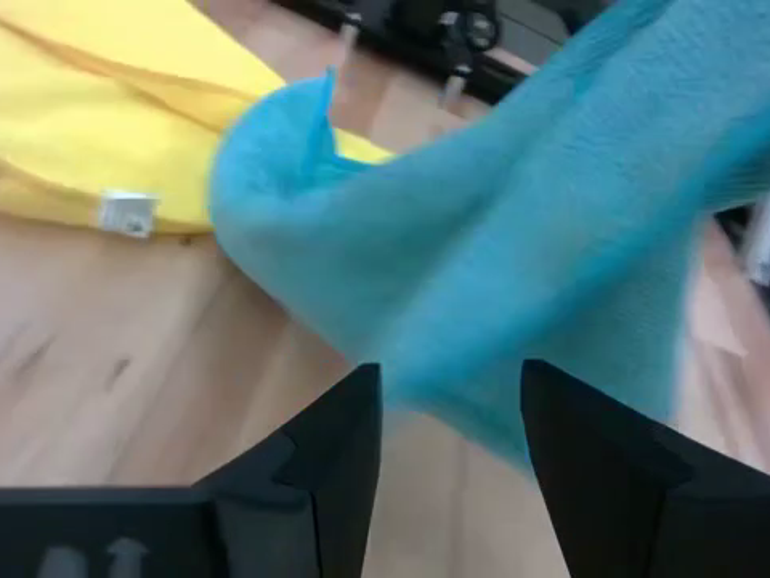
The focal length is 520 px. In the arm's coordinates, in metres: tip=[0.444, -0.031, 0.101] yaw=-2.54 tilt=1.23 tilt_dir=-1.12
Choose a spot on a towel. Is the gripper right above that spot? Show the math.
Towel: at (95, 89)
Where the gripper would land: (314, 561)
Error right in the picture ≈ -0.157 m
Error up in the picture ≈ 0.211 m
Picture right, in the arm's axes = (cos(yaw), sin(yaw)) = (cos(-2.54), sin(-2.54)) = (-0.824, -0.566)
Picture up, in the arm's axes = (-sin(yaw), cos(yaw)) = (0.566, -0.824)
Move = error right · picture right + error up · picture up = -0.157 · (-0.824, -0.566) + 0.211 · (0.566, -0.824) = (0.249, -0.085) m
Goal = tip + move = (0.444, -0.031) + (0.249, -0.085) = (0.693, -0.116) m
Distance to move = √(0.249² + (-0.085)²) = 0.263 m
Lined up (within 0.02 m)? 0.263 ≥ 0.02, so no
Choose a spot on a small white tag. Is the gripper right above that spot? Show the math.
Small white tag: at (127, 207)
Where the gripper would land: (314, 561)
Error right in the picture ≈ -0.105 m
Error up in the picture ≈ 0.122 m
Picture right, in the arm's axes = (cos(yaw), sin(yaw)) = (cos(-2.54), sin(-2.54)) = (-0.824, -0.566)
Picture up, in the arm's axes = (-sin(yaw), cos(yaw)) = (0.566, -0.824)
Move = error right · picture right + error up · picture up = -0.105 · (-0.824, -0.566) + 0.122 · (0.566, -0.824) = (0.156, -0.041) m
Goal = tip + move = (0.444, -0.031) + (0.156, -0.041) = (0.600, -0.072) m
Distance to move = √(0.156² + (-0.041)²) = 0.161 m
Lined up (within 0.02 m)? 0.161 ≥ 0.02, so no
